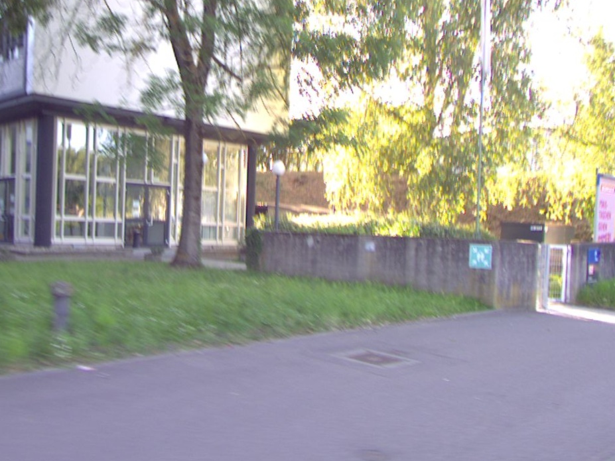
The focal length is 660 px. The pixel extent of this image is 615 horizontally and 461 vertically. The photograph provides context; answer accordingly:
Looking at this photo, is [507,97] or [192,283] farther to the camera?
[507,97]

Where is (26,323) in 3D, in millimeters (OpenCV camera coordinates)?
(-2924, 939, 6484)

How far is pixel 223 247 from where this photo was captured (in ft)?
84.4

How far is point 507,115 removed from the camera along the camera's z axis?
2401 cm

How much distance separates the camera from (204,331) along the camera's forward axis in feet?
24.4

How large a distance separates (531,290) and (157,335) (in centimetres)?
883

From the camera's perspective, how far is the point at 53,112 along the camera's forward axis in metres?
20.8

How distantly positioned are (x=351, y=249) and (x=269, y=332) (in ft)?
22.0

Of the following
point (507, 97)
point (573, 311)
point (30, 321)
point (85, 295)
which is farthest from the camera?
point (507, 97)

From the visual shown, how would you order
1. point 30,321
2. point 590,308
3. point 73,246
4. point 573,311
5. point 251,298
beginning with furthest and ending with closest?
point 73,246 → point 590,308 → point 573,311 → point 251,298 → point 30,321

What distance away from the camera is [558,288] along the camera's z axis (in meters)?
16.6

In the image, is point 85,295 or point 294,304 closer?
point 85,295

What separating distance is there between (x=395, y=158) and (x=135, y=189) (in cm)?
1048

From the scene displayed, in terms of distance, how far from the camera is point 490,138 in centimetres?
2429

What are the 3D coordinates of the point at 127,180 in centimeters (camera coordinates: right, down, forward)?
(-661, -178, 2344)

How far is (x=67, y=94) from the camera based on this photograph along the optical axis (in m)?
20.2

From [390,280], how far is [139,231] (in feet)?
38.4

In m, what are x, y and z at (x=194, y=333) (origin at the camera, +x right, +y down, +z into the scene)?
(-1.28, 1.12, 7.33)

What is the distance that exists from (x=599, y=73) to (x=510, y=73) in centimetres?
777

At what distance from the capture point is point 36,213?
20.6m

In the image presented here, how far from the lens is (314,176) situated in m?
48.2

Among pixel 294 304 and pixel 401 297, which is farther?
pixel 401 297

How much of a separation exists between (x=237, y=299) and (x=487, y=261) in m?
5.76
